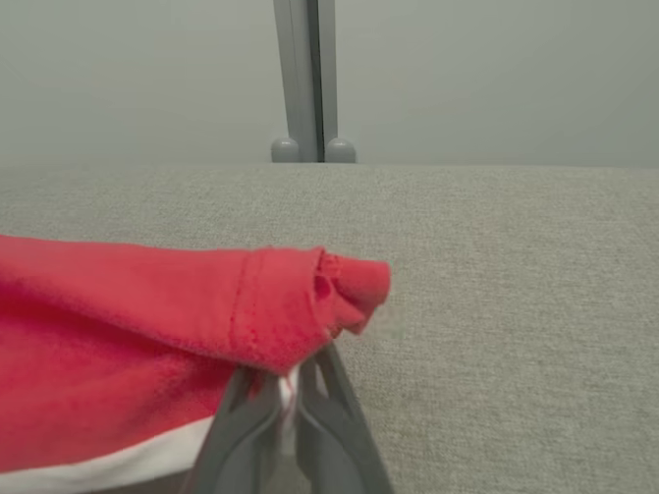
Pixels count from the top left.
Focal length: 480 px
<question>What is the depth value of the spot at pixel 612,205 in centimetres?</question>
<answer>27.2 centimetres.</answer>
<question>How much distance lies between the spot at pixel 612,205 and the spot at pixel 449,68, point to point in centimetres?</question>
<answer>36.1 centimetres.</answer>
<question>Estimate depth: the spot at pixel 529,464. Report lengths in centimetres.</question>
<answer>14.4 centimetres.</answer>
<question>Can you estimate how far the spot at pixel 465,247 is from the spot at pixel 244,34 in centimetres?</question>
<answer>46.5 centimetres.</answer>
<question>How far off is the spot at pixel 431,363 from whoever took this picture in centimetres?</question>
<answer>17.5 centimetres.</answer>
